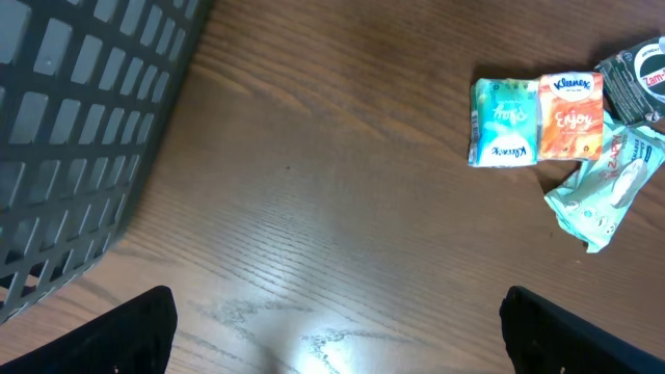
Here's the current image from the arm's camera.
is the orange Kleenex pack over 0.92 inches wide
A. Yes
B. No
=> A
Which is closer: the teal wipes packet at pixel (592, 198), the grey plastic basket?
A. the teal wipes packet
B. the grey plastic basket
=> B
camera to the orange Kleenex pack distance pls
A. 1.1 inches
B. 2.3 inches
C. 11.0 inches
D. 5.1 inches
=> C
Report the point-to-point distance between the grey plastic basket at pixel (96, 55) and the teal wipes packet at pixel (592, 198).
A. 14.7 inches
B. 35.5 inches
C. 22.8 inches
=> A
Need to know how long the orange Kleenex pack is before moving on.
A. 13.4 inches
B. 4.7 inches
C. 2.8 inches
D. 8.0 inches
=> C
